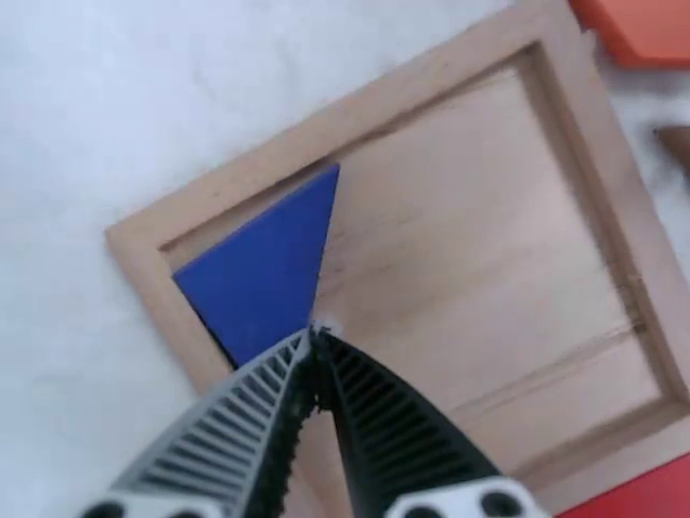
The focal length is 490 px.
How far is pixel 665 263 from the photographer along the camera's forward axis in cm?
13.0

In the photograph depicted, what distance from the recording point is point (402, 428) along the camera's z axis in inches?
3.66

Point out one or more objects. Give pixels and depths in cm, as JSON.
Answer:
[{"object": "blue triangle", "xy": [263, 271], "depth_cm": 12.3}]

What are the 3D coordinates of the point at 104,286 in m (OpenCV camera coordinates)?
(-0.062, 0.007, 0.126)

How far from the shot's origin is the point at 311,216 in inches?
4.83

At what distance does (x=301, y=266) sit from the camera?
4.87 inches

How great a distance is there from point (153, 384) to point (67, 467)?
0.03 meters

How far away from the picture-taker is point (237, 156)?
12.3cm

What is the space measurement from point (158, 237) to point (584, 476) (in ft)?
0.43

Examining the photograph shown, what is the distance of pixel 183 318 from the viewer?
0.419 ft

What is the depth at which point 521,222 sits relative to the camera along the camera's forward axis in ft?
0.41

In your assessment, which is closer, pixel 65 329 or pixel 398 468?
pixel 398 468

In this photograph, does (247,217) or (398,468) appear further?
(247,217)

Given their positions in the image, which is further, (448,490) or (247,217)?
(247,217)

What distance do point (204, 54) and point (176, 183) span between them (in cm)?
3.2

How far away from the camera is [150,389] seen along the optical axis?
0.13 metres

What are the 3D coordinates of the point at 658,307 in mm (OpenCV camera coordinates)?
(84, 13, 132)

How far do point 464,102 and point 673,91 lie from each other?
0.05 m
